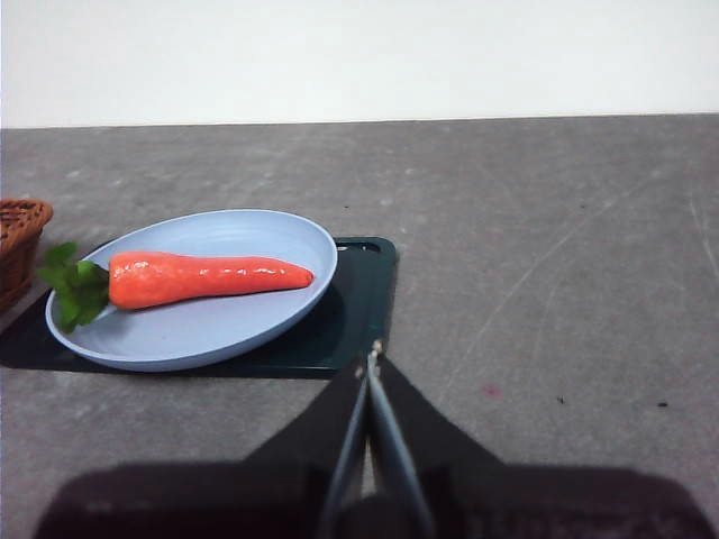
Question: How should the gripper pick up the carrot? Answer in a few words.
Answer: Grip gently around its middle

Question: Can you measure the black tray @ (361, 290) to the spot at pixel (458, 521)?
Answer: about 0.316 m

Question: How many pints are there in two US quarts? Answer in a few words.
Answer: Four pints

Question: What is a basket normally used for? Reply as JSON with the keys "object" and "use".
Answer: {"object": "basket", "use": "holding and carrying things"}

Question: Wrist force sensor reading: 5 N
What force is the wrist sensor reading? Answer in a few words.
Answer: 5 N

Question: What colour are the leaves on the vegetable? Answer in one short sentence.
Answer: The leaves are green.

